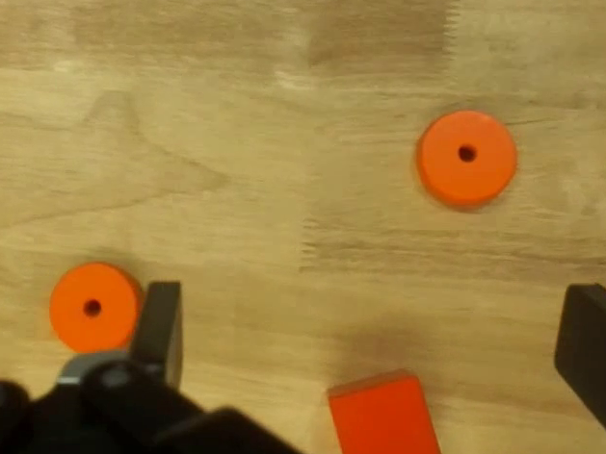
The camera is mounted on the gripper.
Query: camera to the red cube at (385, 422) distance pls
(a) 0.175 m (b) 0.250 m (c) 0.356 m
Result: (b) 0.250 m
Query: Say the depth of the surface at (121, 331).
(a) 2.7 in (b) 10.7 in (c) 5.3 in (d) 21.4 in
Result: (b) 10.7 in
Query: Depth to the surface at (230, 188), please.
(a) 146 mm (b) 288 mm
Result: (b) 288 mm
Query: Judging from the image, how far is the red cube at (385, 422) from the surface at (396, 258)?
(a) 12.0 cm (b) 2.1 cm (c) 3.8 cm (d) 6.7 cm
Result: (d) 6.7 cm
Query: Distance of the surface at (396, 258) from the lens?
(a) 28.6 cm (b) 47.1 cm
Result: (a) 28.6 cm
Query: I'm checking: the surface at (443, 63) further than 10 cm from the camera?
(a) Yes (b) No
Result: (a) Yes
